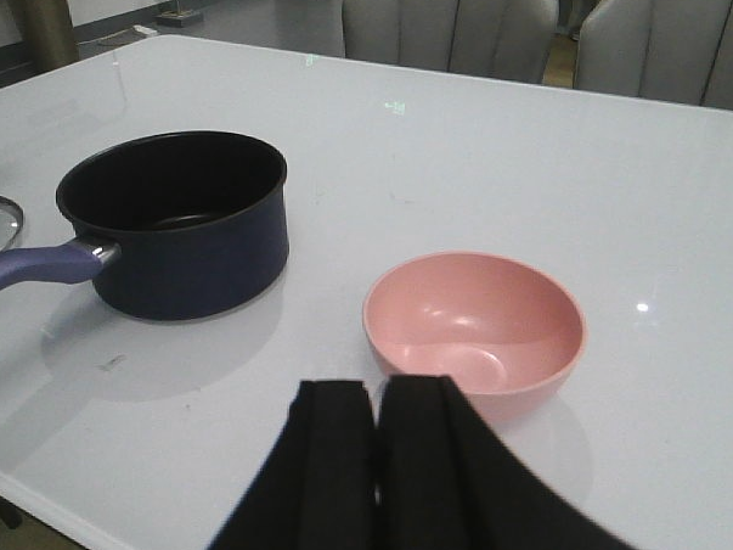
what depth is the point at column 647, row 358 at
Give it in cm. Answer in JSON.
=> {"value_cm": 41.8}
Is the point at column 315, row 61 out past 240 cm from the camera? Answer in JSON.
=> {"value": false}
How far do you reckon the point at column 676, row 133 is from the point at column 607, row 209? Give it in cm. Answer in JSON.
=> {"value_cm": 22.8}
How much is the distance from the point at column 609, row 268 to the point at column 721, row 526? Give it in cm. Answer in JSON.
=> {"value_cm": 23.0}
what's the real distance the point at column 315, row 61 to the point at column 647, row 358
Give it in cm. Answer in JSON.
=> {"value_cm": 74.7}
